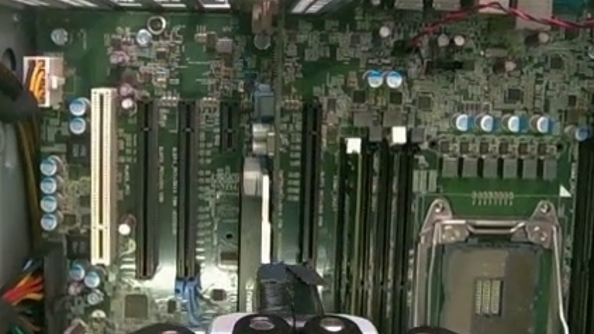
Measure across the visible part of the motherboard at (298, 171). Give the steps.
Actual span ≈ 27.1 cm
Edge pixels: (41, 165), (576, 179)
Apparent span = √((576 − 41)² + (179 − 165)²) = 535 px
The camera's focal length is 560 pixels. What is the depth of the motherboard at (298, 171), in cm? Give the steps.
Depth = focal length × actual span / apparent span = 560 × 27.1 / 535 = 28.4 cm
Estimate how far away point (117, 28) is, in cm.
27.4
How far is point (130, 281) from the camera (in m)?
0.280
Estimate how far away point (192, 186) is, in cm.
28.0
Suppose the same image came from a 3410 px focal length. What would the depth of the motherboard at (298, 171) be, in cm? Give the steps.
Depth = focal length × actual span / apparent span = 3410 × 27.1 / 535 = 172.7 cm
